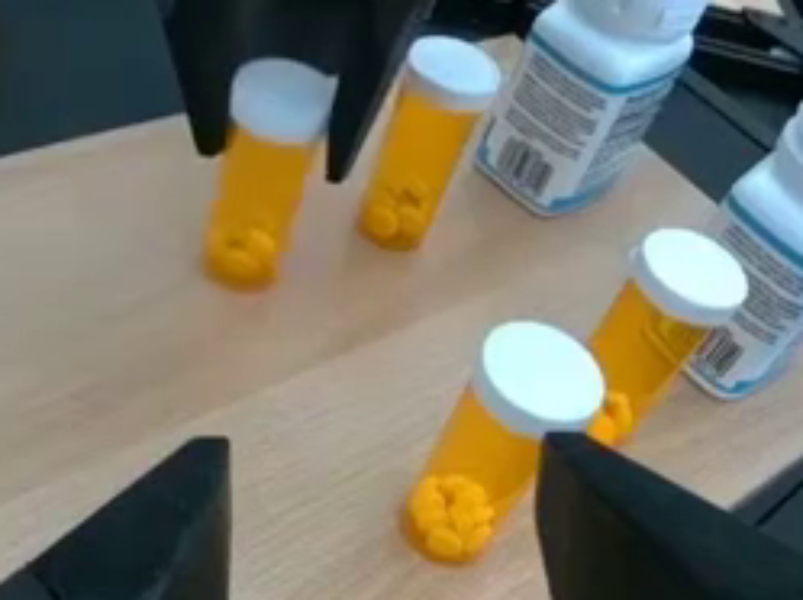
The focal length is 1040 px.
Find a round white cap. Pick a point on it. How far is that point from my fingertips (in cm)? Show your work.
Where the fingertips would meet: at (383, 471), depth ≈ 10.9 cm
Round white cap: at (540, 385), depth ≈ 20.8 cm
Ahead = object depth - fingertip depth = 20.8 - 10.9 = 9.9 cm
Right of the fingertips ≈ 4.1 cm
Down from the fingertips ≈ 0.0 cm
Straight-line distance = √(ahead² + right² + down²) = √(9.9² + 4.1² + 0.0²) = 10.7 cm
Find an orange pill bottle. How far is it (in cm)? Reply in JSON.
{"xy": [446, 95], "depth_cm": 27.7}
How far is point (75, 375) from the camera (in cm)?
26.0
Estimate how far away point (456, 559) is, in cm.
24.4
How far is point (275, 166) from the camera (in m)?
0.259
